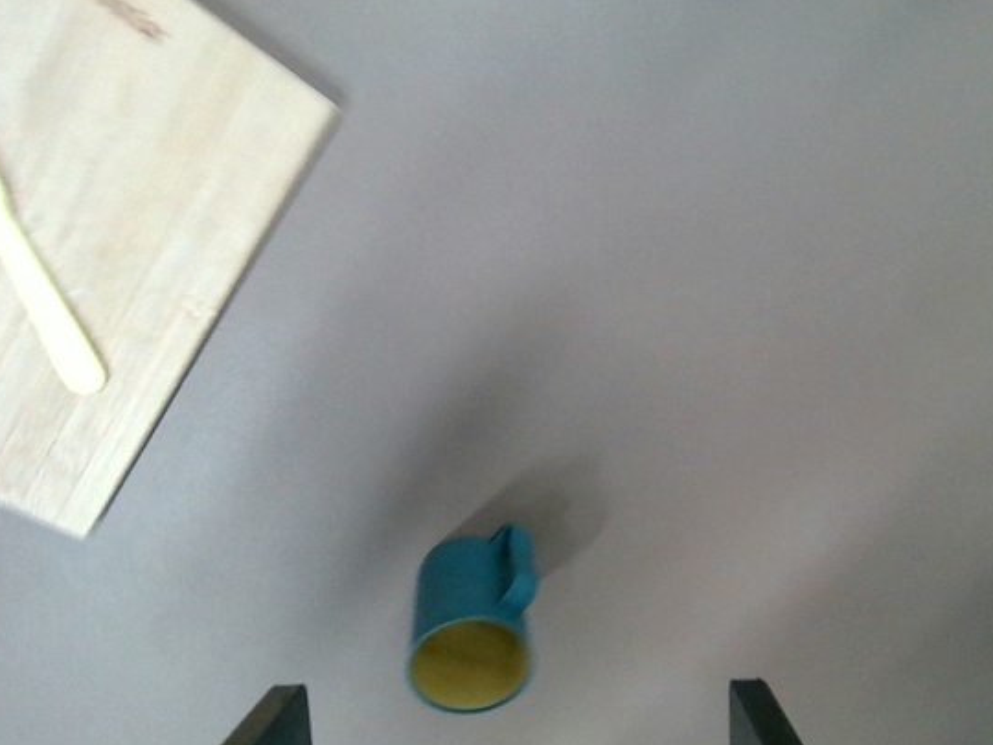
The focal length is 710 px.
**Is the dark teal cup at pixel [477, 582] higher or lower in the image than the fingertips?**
In the image, the dark teal cup at pixel [477, 582] appears higher than the fingertips.

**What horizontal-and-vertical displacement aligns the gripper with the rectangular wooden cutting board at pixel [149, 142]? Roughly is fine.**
204 mm to the left and 184 mm up, then it's aligned.

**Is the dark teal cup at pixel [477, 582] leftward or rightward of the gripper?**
The dark teal cup at pixel [477, 582]? left.

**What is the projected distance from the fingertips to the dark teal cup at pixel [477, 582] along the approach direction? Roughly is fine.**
289 mm in the pointing direction.

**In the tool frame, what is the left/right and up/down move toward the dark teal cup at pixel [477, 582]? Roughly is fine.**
To center the dark teal cup at pixel [477, 582] on the tool axis, the gripper moves 46 mm to the left and 72 mm down.

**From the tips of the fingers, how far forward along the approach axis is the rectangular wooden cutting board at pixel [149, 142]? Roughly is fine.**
About 226 mm, forward only.

